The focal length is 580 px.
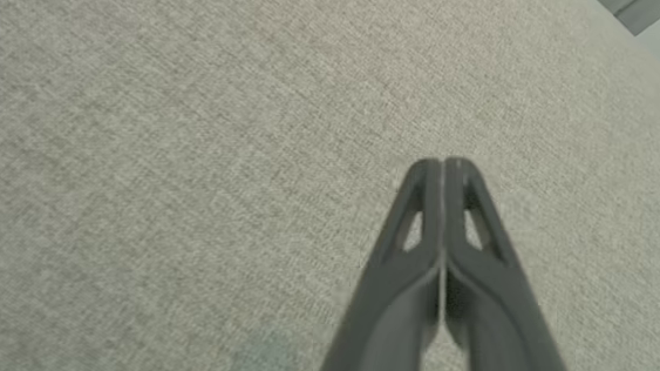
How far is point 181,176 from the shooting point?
0.519ft

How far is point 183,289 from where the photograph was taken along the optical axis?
0.482 ft

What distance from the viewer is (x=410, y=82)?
21.5 centimetres

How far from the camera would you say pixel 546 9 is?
1.018 feet

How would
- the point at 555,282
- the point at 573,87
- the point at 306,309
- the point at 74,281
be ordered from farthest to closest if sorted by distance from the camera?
the point at 573,87 > the point at 555,282 > the point at 306,309 > the point at 74,281

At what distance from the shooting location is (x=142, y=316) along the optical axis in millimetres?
141

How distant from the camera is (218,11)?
0.612 feet

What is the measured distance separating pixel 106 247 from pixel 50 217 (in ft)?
0.04

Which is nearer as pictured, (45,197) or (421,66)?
(45,197)

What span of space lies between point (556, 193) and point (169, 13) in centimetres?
16.1

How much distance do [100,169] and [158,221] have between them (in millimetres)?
19

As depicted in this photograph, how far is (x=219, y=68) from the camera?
0.582 ft

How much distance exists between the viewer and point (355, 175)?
7.23 inches

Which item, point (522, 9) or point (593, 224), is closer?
point (593, 224)

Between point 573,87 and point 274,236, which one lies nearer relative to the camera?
point 274,236

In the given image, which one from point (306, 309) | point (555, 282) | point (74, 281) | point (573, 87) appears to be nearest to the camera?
point (74, 281)

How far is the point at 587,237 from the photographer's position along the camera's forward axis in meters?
0.23

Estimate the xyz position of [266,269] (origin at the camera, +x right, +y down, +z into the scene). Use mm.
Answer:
(-16, 22, 158)

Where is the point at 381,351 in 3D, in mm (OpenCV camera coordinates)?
(6, 19, 68)

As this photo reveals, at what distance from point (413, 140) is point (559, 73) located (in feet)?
0.41

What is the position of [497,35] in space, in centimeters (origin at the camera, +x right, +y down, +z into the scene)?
(8.1, -7.2, 26.2)

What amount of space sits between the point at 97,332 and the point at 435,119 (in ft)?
0.43
